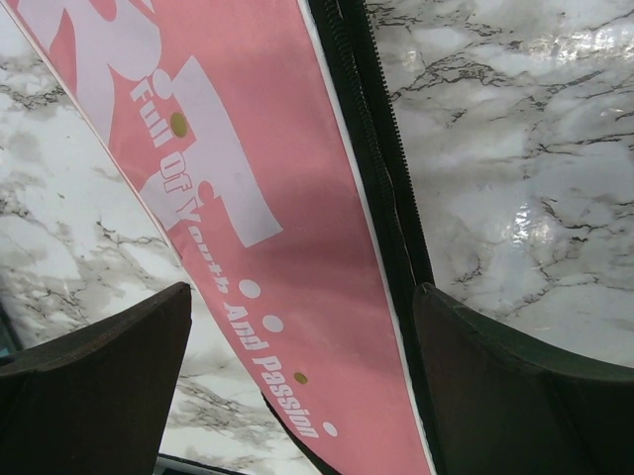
Query: Quick one: depth of pixel <257, 161>?
Result: About 163 mm.
Query: Which is at a greater distance from the camera, pixel <42, 459> or pixel <234, 81>?
Result: Pixel <234, 81>.
Query: Which is closer to where the photo was taken from, pixel <74, 260> or pixel <445, 324>?
Result: Pixel <445, 324>.
